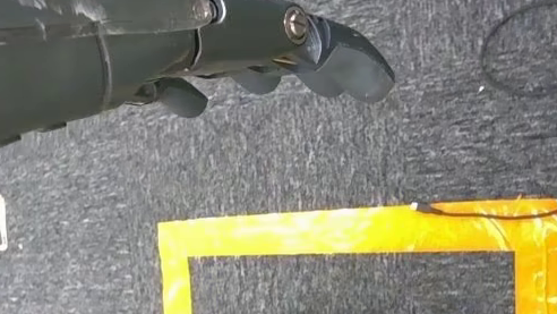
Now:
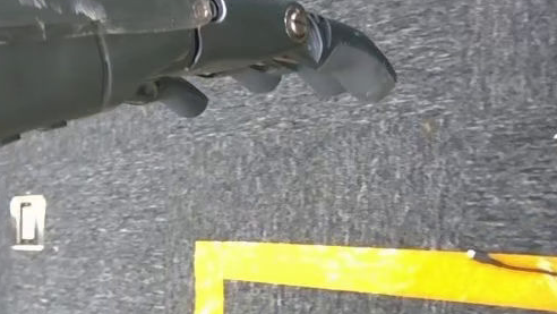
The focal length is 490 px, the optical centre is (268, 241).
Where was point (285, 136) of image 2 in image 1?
[233, 112]
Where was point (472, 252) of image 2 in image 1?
[415, 204]
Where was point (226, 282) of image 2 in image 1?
[191, 259]
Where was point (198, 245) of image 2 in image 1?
[160, 226]
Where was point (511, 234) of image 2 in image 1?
[448, 183]
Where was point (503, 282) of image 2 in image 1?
[445, 229]
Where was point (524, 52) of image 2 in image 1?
[446, 12]
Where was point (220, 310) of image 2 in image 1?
[187, 286]
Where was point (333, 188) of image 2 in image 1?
[282, 158]
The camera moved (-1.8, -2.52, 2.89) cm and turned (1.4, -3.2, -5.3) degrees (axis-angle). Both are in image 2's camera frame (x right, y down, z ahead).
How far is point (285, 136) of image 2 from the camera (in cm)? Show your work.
Same point in image 1: (233, 112)
Lens distortion: small
Corrected for the turn = (233, 112) rotated by (-1.4, 3.2, 5.3) degrees = (272, 124)
Shift in x = 272 − 285 = -13 px
Pixels from centre = 272 − 268 = 4 px
Depth = (focal length × move right − pixels from centre × move ahead) / shift = (490 × (-1.8) − 4 × 2.89) / (-13) = (-882 − 11.56) / (-13) = -893.56 / (-13) = 68.7 cm
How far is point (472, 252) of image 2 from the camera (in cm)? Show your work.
Same point in image 1: (415, 204)
Lens distortion: small
Corrected for the turn = (415, 204) rotated by (-1.4, 3.2, 5.3) degrees = (447, 231)
Shift in x = 447 − 472 = -25 px
Pixels from centre = 447 − 268 = 179 px
Depth = (focal length × move right − pixels from centre × move ahead) / shift = (490 × (-1.8) − 179 × 2.89) / (-25) = (-882 − 517.31) / (-25) = -1399.31 / (-25) = 56.0 cm
